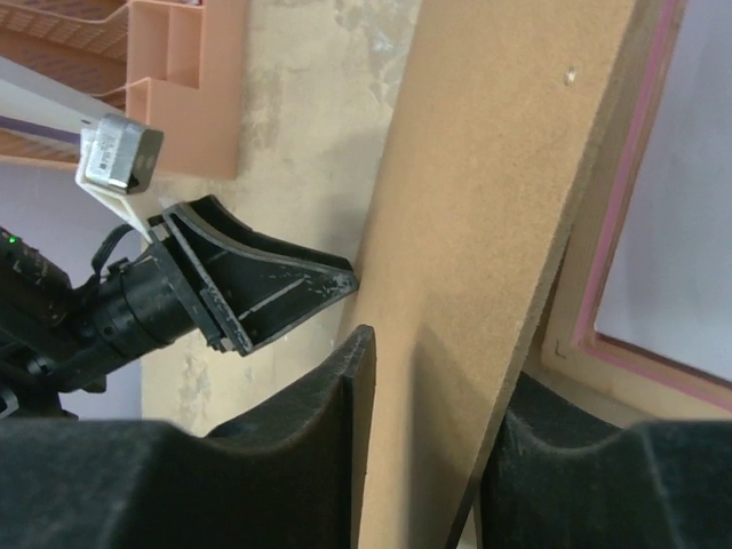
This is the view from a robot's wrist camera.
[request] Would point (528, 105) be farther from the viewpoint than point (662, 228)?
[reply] No
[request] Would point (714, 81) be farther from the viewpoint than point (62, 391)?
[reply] No
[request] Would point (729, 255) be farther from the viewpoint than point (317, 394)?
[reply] Yes
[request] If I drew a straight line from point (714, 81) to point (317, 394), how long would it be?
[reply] 216 millimetres
